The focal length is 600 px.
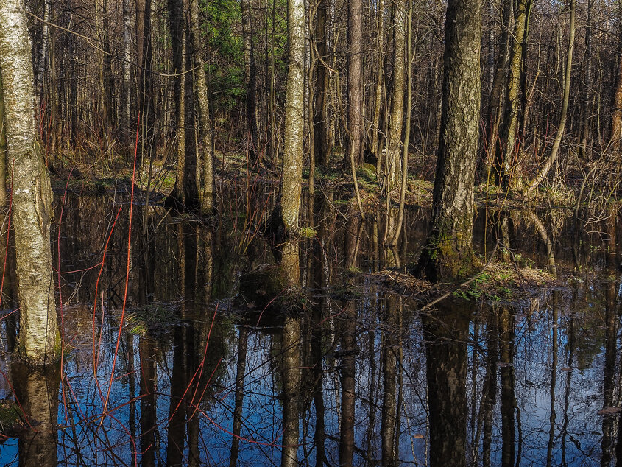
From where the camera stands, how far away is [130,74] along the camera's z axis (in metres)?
21.6

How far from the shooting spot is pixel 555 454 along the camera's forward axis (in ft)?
12.7

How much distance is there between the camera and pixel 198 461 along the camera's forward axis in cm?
366

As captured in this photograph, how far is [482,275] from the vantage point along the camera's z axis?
7.68 metres

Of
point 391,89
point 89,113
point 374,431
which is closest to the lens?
point 374,431

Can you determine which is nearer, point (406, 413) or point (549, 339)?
point (406, 413)

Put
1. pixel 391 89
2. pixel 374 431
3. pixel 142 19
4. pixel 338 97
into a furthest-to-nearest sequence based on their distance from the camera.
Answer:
pixel 142 19, pixel 391 89, pixel 338 97, pixel 374 431

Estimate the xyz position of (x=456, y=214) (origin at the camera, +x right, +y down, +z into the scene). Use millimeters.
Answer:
(1792, -235, 7577)

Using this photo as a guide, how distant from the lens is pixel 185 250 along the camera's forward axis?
1046 centimetres

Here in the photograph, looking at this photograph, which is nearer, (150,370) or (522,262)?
(150,370)

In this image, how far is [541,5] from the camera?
1143 inches

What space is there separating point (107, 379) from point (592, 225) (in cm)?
1180

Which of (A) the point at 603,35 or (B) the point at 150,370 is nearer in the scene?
(B) the point at 150,370

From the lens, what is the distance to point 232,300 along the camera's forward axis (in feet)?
23.7

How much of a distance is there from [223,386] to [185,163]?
9.00 m

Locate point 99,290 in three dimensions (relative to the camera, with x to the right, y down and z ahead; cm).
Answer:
(-272, 73, 758)

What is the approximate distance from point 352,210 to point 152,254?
659 cm

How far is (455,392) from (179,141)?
33.2 feet

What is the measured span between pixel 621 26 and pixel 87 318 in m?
20.6

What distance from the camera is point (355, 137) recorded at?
18.1 metres

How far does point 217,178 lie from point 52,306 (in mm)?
14295

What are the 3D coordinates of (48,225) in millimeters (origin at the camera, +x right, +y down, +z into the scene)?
(-2131, -68, 4747)

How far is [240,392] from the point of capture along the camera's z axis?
4.72 meters
